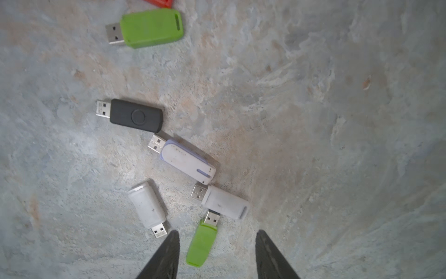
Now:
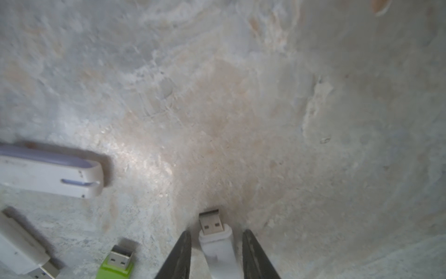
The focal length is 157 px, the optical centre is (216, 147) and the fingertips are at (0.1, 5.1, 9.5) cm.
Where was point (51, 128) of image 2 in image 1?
[195, 132]
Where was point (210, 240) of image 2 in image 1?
[273, 209]
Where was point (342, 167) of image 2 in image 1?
[351, 164]
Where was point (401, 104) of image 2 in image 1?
[379, 131]
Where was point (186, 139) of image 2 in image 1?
[268, 142]
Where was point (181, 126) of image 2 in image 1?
[266, 135]
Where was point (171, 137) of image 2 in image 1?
[260, 141]
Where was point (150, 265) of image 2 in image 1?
[229, 228]
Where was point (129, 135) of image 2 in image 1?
[237, 138]
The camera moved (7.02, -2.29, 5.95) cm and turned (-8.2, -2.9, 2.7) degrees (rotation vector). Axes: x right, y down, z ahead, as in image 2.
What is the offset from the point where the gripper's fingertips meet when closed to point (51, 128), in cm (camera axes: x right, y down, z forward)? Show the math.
In image 1: (195, 132)
Lens distortion: small
With the camera's turn undone = (195, 132) rotated by (8.2, 2.9, -2.7) degrees = (201, 110)
Parallax in x = 201 - 51 = 150 px
Pixels from centre = 201 - 216 = -15 px
Depth = (focal length · move right - pixels from centre · move ahead) / parallax = (157 · 7.02 - (-15) · 5.95) / 150 = (1102.14 - (-89.25)) / 150 = 1191.39 / 150 = 7.9 cm
Right of the camera = (x - centre x) · depth / focal length = (51 - 216) · 7.9 / 157 = -8.3 cm
Down from the camera = (y - centre y) · depth / focal length = (128 - 147) · 7.9 / 157 = -1.0 cm
Offset = (right, down, depth) - fingertips = (-8.3, -1.0, 7.9) - (0.1, 5.1, 9.5) = (-8.4, -6.1, -1.6) cm
Between the fingers? no
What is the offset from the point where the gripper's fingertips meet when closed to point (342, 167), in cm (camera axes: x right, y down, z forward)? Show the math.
In image 1: (351, 164)
Lens distortion: small
With the camera's turn undone = (351, 164) rotated by (8.2, 2.9, -2.7) degrees = (365, 135)
Parallax in y = 135 - 167 = -32 px
Pixels from centre = 135 - 147 = -12 px
Depth = (focal length · move down - pixels from centre · move ahead) / parallax = (157 · (-2.29) - (-12) · 5.95) / (-32) = (-359.53 - (-71.4)) / (-32) = -288.13 / (-32) = 9.0 cm
Right of the camera = (x - centre x) · depth / focal length = (342 - 216) · 9.0 / 157 = 7.2 cm
Down from the camera = (y - centre y) · depth / focal length = (167 - 147) · 9.0 / 157 = 1.1 cm
Offset = (right, down, depth) - fingertips = (7.2, 1.1, 9.0) - (0.1, 5.1, 9.5) = (7.1, -4.0, -0.5) cm
Between the fingers? no
